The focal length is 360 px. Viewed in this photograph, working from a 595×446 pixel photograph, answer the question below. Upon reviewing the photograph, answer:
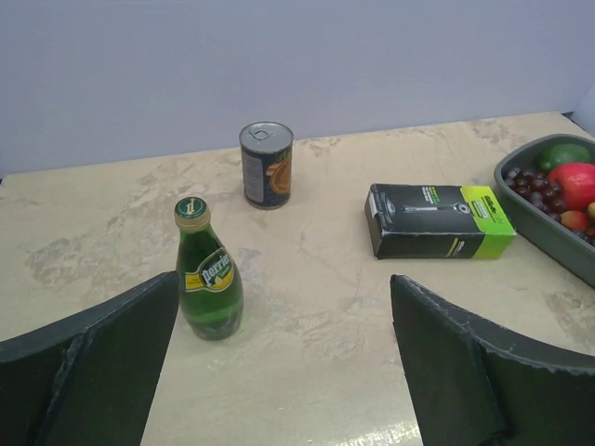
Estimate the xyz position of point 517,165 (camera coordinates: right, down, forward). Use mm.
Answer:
(353, -99, 593)

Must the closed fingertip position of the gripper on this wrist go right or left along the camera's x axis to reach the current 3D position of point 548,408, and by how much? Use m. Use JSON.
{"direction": "right", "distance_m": 0.046}

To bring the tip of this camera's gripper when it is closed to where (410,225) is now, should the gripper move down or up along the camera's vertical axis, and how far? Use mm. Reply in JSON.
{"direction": "up", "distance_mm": 25}

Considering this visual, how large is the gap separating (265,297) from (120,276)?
18.8 centimetres

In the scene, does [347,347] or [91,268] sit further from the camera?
[91,268]

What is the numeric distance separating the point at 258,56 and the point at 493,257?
45.6 cm

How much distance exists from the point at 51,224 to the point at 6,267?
78 millimetres

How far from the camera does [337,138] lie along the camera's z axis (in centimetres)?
69.2

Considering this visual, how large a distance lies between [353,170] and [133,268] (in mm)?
379

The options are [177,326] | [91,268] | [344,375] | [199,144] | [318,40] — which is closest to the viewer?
[344,375]

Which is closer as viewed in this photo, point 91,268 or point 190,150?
point 91,268

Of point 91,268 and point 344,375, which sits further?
point 91,268

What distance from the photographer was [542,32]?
0.66 metres

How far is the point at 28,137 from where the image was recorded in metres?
0.54

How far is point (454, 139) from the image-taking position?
71.1 cm

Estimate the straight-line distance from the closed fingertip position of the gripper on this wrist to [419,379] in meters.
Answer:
0.06

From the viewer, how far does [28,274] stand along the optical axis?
17.84 inches

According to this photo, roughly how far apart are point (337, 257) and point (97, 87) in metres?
0.42

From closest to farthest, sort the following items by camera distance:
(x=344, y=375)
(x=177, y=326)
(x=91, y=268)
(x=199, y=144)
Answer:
(x=344, y=375), (x=177, y=326), (x=91, y=268), (x=199, y=144)

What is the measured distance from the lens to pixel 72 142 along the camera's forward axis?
56.9 centimetres

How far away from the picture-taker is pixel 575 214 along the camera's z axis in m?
0.53

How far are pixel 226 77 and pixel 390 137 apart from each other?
32.9cm

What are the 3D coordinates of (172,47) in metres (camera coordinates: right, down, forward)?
(-0.186, -0.252, 0.509)

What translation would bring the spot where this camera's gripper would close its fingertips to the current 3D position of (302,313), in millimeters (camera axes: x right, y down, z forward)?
(7, 82, 291)

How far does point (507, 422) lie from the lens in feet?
0.22

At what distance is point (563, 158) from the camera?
23.54 inches

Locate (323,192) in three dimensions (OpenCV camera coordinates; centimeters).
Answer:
(3.2, -5.3, 58.7)
